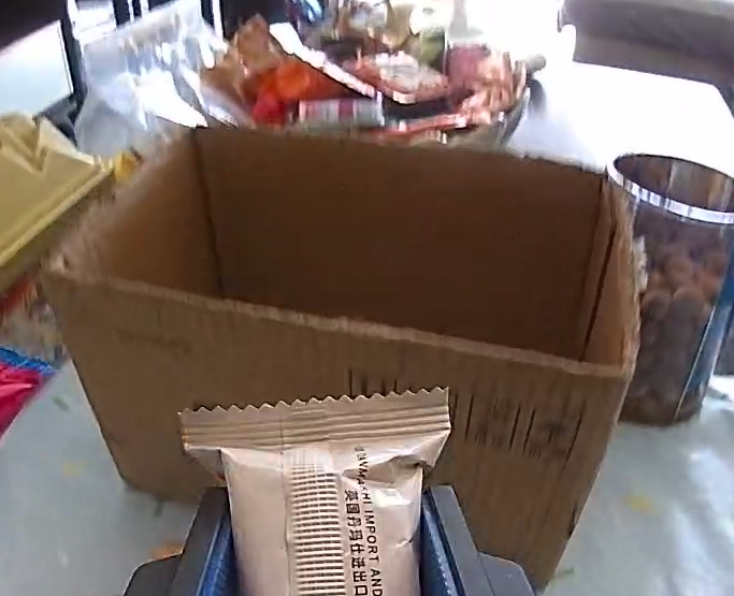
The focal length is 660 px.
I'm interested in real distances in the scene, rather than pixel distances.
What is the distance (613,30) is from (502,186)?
160.3cm

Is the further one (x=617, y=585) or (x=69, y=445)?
(x=69, y=445)

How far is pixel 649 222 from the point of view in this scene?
12.47 inches

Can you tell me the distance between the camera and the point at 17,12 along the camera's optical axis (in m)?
1.504

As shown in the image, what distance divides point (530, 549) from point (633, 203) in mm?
176

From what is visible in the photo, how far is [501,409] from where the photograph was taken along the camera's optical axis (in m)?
0.215

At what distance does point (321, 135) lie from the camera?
13.26 inches

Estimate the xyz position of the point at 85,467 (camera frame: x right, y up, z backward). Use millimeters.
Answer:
(-161, -97, -348)

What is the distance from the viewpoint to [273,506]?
0.312 feet

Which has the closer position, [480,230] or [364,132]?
[480,230]

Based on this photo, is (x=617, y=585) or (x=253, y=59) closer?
(x=617, y=585)

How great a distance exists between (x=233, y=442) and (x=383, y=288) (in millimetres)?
282

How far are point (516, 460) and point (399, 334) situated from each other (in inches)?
2.58

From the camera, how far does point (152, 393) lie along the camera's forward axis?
0.271 meters

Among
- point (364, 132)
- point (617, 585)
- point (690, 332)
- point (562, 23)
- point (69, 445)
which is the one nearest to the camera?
point (617, 585)

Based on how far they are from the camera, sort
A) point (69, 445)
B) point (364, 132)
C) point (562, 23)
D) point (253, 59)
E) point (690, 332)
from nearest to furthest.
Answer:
point (690, 332) < point (69, 445) < point (364, 132) < point (253, 59) < point (562, 23)

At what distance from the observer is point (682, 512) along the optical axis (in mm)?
318

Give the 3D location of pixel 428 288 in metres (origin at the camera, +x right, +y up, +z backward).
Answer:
(0.035, 0.005, -0.373)

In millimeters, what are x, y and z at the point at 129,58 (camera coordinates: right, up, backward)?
(-208, 216, -536)

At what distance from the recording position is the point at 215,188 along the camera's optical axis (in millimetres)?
374

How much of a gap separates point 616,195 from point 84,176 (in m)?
0.336

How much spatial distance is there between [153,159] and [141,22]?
30.5 centimetres

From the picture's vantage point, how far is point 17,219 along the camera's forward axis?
36.8 centimetres
